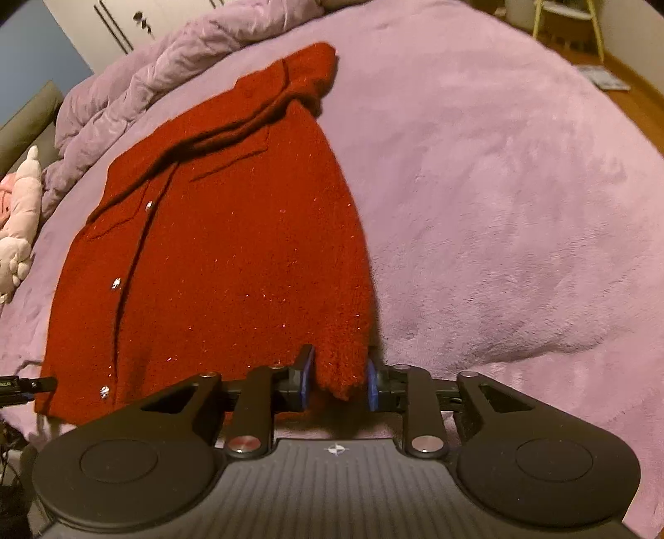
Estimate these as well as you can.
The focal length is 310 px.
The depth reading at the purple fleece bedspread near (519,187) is 17.7 cm.
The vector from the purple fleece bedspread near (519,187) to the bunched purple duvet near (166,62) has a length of 112.5 cm.
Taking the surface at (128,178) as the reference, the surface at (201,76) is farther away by 34.1 cm.
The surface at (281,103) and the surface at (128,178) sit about 28.0 cm from each other.
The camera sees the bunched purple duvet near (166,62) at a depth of 73.5 cm.
